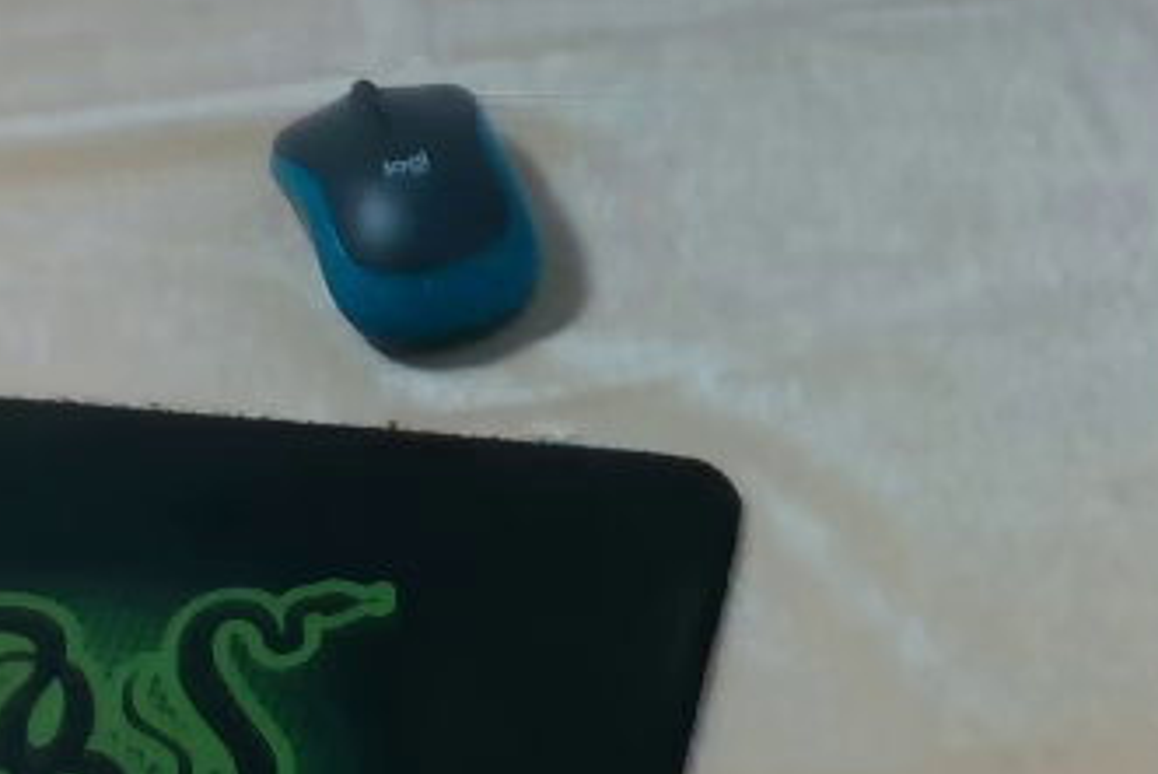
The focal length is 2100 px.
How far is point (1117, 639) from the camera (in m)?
0.458
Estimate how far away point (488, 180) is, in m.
0.519
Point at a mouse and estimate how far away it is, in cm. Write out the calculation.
Pixel: (407, 194)
Edge pixels: (321, 258), (512, 162)
Apparent size = √((512 - 321)² + (258 - 162)²) = 214 px
Real size ≈ 5.4 cm
Distance = focal length × real size / apparent size = 2100 × 5.4 / 214 = 53.0 cm
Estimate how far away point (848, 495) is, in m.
0.488
